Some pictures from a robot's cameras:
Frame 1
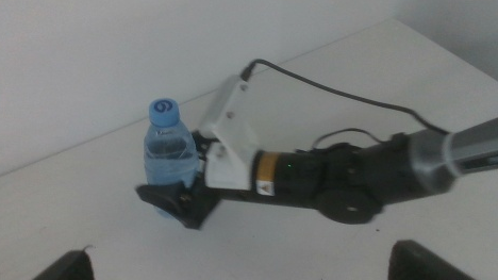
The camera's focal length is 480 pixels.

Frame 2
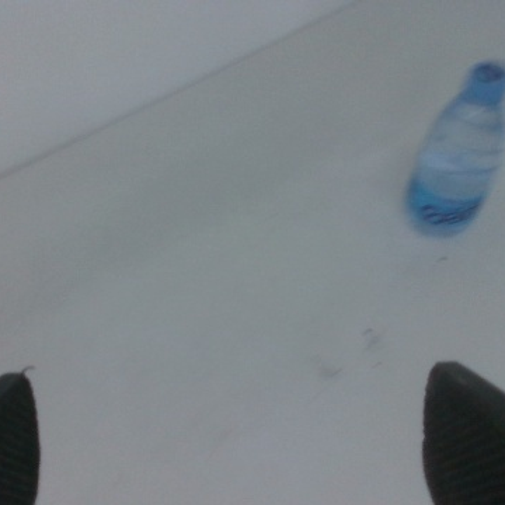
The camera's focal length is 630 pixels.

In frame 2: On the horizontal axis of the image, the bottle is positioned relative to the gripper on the right.
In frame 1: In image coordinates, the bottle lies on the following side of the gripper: left.
